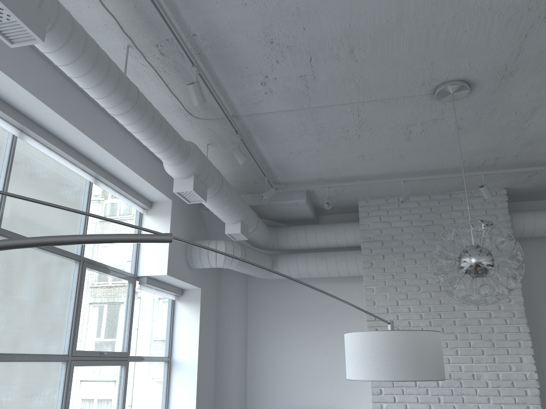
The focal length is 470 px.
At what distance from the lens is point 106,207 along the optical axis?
36.2 m

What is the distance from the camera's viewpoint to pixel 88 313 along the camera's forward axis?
32976 mm

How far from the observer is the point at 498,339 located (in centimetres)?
493

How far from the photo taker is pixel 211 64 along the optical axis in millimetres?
3148

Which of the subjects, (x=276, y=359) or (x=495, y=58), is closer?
(x=495, y=58)

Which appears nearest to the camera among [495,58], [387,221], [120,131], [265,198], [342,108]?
[495,58]

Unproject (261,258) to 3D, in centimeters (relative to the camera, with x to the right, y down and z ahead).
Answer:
(-14, 64, 558)

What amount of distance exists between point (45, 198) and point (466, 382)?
66.4 ft

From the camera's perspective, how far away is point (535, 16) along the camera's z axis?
2718mm

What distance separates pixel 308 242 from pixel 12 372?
17436mm

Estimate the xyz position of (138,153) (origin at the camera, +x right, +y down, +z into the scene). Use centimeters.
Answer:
(-121, -46, 426)

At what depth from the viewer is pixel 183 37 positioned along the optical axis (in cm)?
288

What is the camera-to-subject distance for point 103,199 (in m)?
35.8

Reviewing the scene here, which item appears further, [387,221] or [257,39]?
[387,221]

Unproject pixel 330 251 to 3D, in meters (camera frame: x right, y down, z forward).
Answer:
(0.75, 0.61, 6.21)

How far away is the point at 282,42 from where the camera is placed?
9.62ft

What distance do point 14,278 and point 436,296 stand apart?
18.1 m

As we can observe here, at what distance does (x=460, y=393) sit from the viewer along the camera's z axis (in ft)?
15.9

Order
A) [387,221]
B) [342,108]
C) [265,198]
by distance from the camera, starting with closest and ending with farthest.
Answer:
1. [342,108]
2. [265,198]
3. [387,221]

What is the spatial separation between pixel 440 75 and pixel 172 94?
75.4 inches

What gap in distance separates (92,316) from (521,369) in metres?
32.5

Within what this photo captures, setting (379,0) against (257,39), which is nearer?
(379,0)

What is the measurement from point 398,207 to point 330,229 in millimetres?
847
